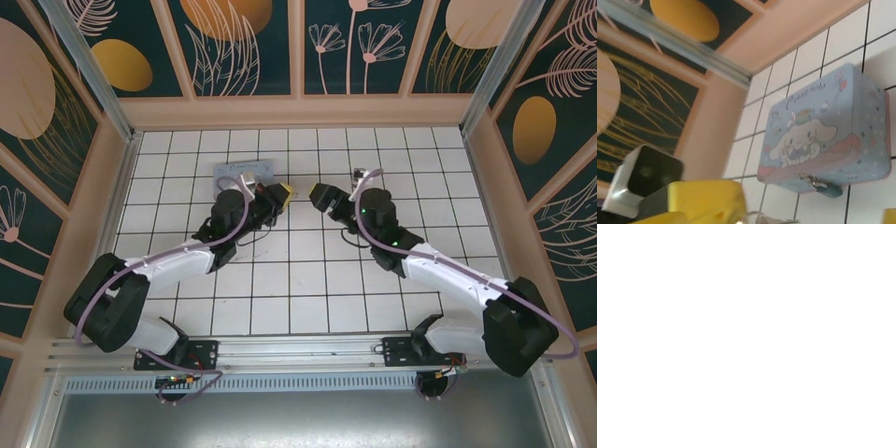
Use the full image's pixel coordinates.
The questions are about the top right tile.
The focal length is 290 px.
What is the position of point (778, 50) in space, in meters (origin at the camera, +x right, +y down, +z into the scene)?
(0.084, -0.156, 0.743)

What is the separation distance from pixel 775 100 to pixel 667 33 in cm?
36.4

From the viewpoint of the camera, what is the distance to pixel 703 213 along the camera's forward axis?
14.3 cm

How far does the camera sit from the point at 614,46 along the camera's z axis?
2.459 ft

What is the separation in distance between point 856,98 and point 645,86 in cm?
58.7

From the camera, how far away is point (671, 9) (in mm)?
733

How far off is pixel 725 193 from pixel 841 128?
0.192 m

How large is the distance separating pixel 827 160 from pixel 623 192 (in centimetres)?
20.0

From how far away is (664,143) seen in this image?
753mm

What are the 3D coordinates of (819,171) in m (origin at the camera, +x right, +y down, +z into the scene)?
(0.085, 0.069, 0.326)

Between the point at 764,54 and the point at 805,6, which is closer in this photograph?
the point at 805,6

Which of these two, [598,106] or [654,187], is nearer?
[654,187]

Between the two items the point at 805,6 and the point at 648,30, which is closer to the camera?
the point at 805,6

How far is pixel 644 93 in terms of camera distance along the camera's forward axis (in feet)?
2.489

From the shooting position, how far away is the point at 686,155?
2.514 feet

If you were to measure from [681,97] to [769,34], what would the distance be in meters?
0.289

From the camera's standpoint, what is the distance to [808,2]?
586mm

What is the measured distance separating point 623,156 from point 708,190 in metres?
0.607

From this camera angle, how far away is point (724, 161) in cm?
74.3

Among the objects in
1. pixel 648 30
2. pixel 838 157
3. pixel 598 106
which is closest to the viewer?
pixel 838 157

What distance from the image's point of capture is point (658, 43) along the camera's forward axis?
2.646 feet

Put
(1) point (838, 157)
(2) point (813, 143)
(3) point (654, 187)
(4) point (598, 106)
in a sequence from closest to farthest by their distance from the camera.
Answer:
(3) point (654, 187), (1) point (838, 157), (2) point (813, 143), (4) point (598, 106)

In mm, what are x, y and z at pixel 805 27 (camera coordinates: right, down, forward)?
(133, -191, 649)
